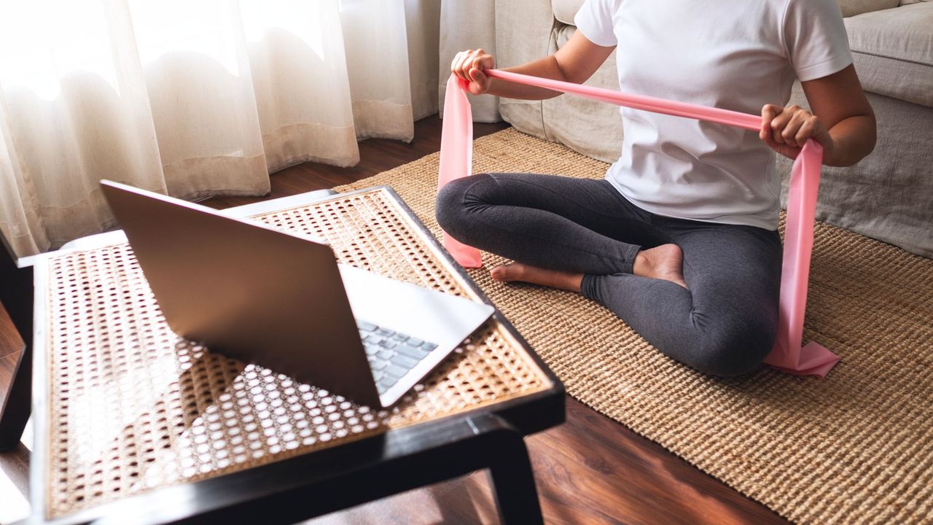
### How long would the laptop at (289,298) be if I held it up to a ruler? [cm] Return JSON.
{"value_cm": 37.7}

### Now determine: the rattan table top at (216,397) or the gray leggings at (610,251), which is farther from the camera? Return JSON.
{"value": "gray leggings"}

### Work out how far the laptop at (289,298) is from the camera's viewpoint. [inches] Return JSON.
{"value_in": 46.0}

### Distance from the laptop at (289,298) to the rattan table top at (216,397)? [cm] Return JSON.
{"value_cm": 16.0}

